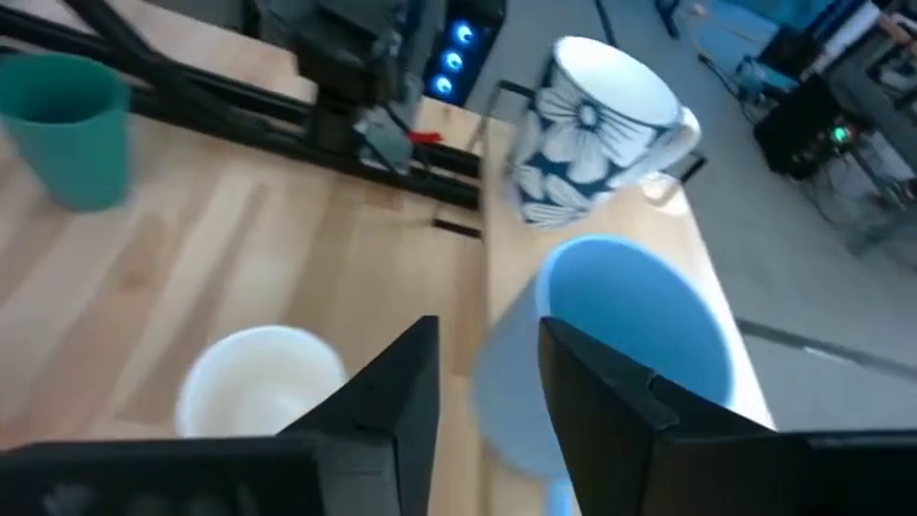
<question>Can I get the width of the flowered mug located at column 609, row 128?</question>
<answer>around 107 mm</answer>
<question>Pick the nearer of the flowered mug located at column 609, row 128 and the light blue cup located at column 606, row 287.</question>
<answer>the light blue cup</answer>
